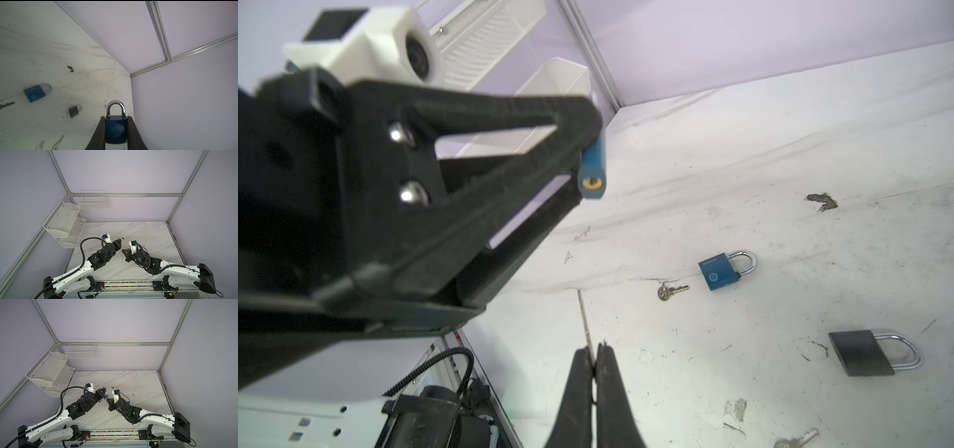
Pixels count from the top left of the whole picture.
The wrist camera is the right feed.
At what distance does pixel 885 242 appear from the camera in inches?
9.93

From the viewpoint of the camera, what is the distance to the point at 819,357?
0.230 m

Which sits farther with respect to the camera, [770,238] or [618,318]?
[618,318]

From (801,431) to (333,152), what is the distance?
0.341m

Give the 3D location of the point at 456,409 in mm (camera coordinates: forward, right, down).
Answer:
(292, -158, 211)

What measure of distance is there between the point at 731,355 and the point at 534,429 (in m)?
0.268

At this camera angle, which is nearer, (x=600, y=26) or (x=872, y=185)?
(x=872, y=185)

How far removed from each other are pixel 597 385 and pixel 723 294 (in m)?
0.284

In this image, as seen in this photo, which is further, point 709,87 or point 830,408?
point 709,87

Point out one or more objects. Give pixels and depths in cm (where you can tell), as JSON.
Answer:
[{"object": "key", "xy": [583, 314]}, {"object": "grey padlock", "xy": [862, 352], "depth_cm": 21.0}]

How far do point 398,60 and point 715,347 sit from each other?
1.131 feet

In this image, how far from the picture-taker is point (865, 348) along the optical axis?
0.692 feet

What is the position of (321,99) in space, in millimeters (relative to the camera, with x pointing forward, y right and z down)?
(68, -73, -30)

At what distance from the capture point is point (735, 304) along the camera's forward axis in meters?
0.293

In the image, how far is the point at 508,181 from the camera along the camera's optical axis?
0.075m

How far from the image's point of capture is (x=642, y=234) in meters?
0.436

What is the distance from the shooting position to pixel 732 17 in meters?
0.478

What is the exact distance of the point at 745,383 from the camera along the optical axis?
0.811 feet
